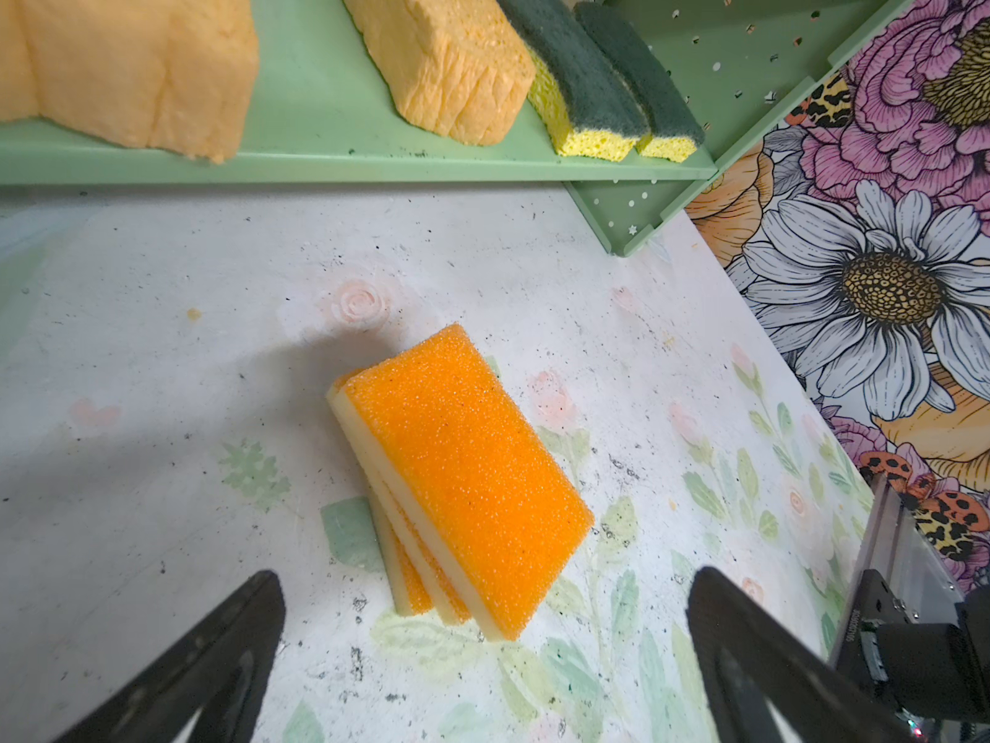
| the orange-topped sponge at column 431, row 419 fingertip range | 10cm. |
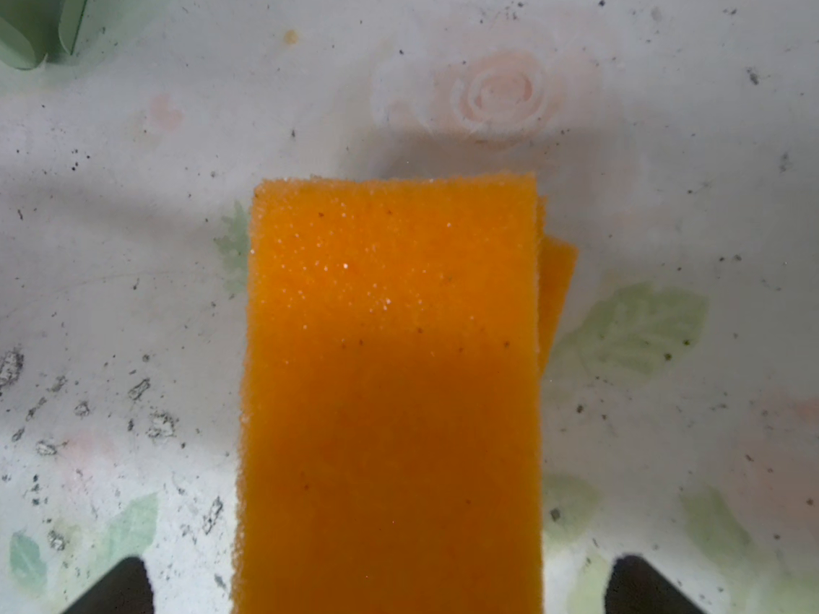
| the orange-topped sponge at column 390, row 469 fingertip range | 2cm. |
